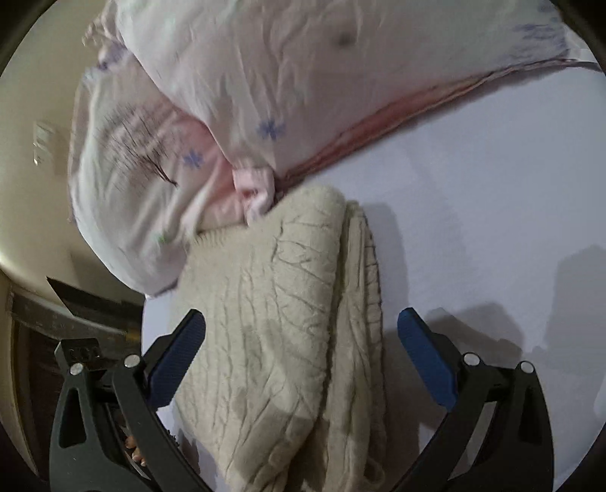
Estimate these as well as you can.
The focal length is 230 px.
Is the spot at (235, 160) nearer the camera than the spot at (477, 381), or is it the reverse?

spot at (477, 381)

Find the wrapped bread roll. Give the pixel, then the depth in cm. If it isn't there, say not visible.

not visible

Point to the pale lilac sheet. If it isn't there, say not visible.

(492, 197)

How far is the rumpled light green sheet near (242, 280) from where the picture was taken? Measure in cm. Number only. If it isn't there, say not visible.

not visible

